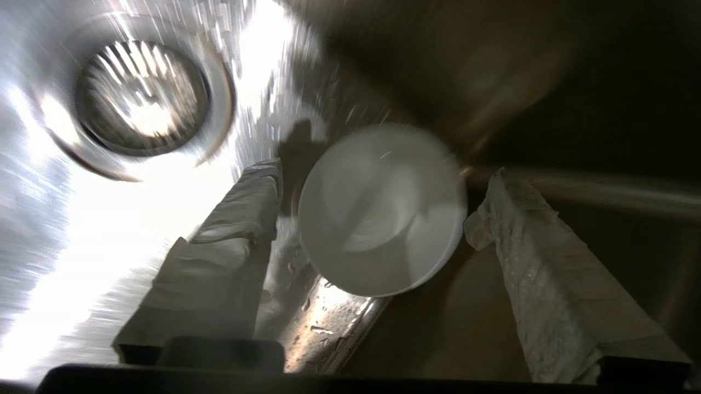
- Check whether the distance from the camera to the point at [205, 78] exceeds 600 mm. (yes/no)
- no
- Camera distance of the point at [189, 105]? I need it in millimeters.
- It's 250 mm away.
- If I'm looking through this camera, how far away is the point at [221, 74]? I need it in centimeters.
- 24.8 cm from the camera.
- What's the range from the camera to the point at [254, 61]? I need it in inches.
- I'd say 10.0 in.
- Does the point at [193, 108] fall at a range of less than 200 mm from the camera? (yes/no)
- no
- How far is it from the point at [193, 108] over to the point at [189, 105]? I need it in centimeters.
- My estimate is 0.3 cm.
